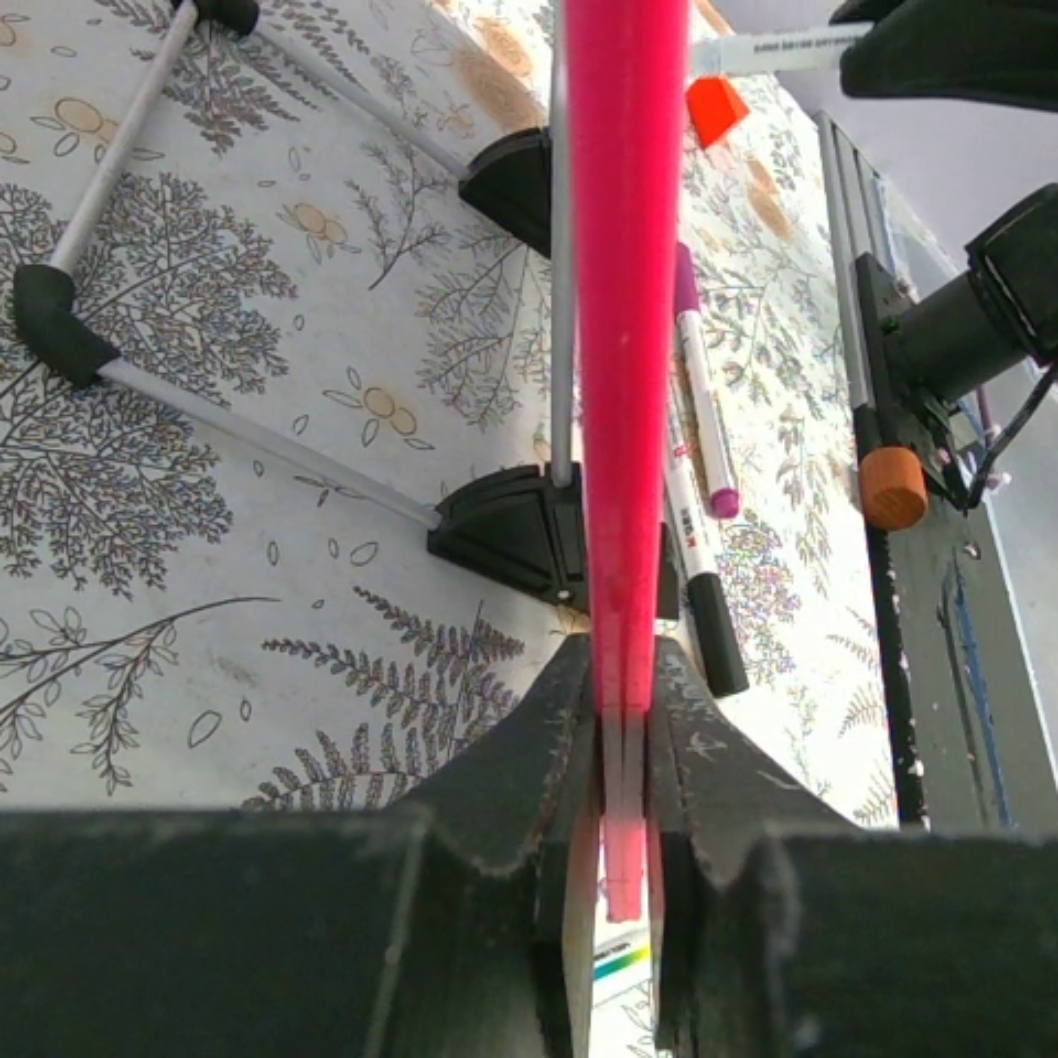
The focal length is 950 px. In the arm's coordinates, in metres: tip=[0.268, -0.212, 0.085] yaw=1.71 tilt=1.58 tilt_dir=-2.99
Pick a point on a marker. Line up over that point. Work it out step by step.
Marker: pixel (724, 494)
Spot straight below the gripper: (366, 814)
Offset right in the image: about 0.113 m
Offset up in the image: about 0.157 m
Image right, in the arm's axes = (cos(yaw), sin(yaw)) = (cos(1.71), sin(1.71)) = (-0.139, 0.990)
Image up, in the arm's axes = (-sin(yaw), cos(yaw)) = (-0.990, -0.139)
Move = offset right * image right + offset up * image up = 0.113 * (-0.139, 0.990) + 0.157 * (-0.990, -0.139) = (-0.171, 0.090) m
New position = tip + move = (0.268, -0.212) + (-0.171, 0.090) = (0.097, -0.122) m
Length of the move = sqrt((-0.171)^2 + 0.090^2) = 0.193 m
Lined up before moving (within 0.02 m)? 0.193 >= 0.02, so no
